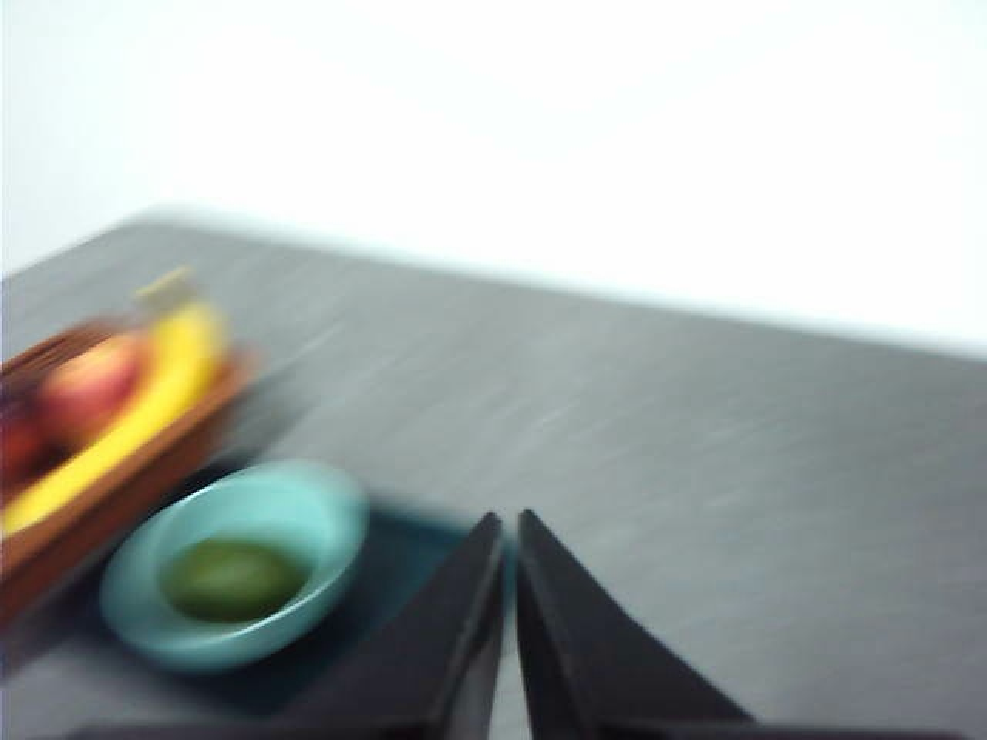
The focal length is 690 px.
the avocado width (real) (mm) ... 46
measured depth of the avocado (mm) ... 389
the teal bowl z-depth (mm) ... 437
